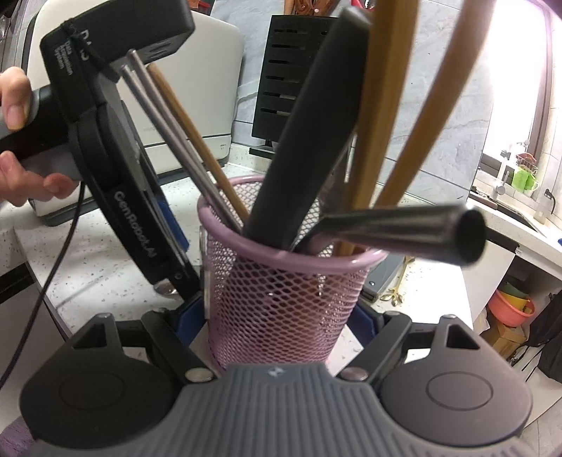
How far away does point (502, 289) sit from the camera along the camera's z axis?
2.096ft

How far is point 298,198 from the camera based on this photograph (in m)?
0.069

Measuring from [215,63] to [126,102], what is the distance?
0.622 feet

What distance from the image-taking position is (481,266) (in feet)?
2.094

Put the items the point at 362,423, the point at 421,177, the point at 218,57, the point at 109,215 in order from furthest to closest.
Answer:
the point at 218,57, the point at 421,177, the point at 109,215, the point at 362,423

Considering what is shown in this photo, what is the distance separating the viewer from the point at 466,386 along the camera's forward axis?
1.79 inches

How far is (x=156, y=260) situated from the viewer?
10.9cm

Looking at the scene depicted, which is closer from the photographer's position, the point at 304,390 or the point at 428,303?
the point at 304,390

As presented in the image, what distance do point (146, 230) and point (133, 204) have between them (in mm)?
13

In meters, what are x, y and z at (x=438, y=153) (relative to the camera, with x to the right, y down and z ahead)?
(0.195, -0.096, 0.267)

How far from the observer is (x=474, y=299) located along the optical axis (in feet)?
2.214

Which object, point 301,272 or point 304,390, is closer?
point 304,390

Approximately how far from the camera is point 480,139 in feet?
0.766

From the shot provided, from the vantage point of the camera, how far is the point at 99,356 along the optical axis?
0.056 meters

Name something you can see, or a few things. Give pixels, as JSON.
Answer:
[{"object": "pink mesh holder", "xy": [281, 299]}]

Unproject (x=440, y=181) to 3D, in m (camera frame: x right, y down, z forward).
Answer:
(0.200, -0.063, 0.278)

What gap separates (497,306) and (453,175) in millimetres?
704

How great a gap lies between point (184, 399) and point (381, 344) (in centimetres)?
5.9
